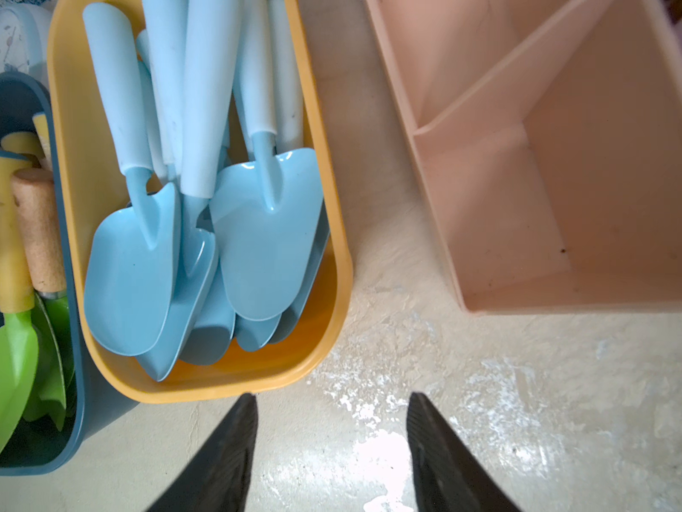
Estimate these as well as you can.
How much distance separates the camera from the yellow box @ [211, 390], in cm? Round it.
14 cm from the camera.
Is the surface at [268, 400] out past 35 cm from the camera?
No.
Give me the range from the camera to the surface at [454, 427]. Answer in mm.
180 mm or so.
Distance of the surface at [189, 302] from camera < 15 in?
Yes.
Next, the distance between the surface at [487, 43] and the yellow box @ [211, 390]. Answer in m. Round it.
Around 0.21 m, point to point.
